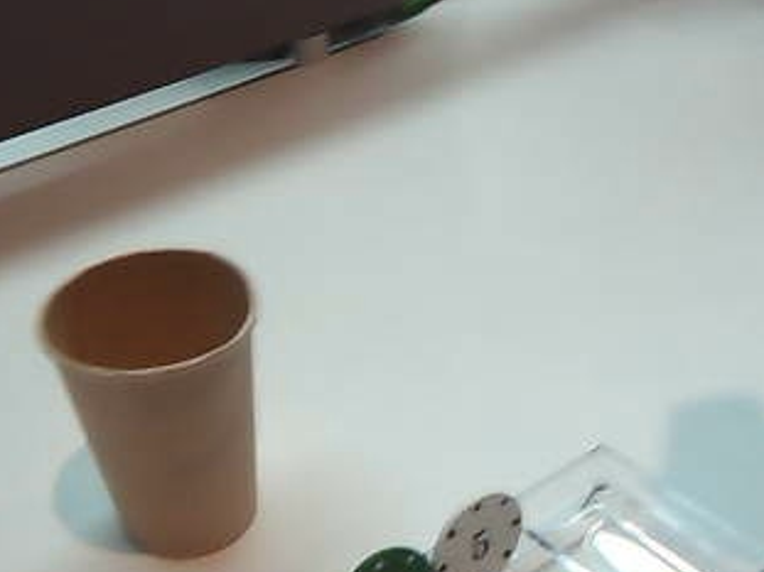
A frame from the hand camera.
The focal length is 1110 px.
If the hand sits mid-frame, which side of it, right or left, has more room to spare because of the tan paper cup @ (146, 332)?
right
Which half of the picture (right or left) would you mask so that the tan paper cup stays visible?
right
